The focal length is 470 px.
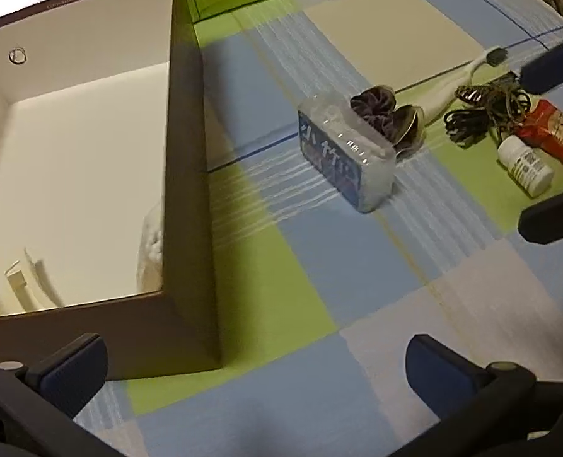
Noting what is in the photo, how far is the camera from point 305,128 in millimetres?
364

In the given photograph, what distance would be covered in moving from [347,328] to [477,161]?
18.4 cm

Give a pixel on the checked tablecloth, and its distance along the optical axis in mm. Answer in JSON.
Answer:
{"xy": [330, 265], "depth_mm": 338}

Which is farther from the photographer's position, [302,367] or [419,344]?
[302,367]

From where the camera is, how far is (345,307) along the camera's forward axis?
318mm

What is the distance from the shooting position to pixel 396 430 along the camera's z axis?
0.271 metres

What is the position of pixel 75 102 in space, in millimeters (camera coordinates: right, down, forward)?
(-222, -137, 463)

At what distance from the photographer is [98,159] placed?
41.4 centimetres

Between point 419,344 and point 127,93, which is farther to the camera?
point 127,93

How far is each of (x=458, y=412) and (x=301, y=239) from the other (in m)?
0.277

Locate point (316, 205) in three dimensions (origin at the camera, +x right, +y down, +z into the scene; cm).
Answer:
(2.7, -1.8, 36.7)

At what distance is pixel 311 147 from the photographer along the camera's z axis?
0.371 m

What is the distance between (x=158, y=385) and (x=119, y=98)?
30.0 centimetres

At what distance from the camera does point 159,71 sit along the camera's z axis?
47.0 cm

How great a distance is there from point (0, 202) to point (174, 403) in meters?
0.274

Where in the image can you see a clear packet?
[346, 157]

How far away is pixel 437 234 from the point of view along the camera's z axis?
34.1 cm

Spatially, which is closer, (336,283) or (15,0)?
(336,283)

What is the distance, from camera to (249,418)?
0.282m
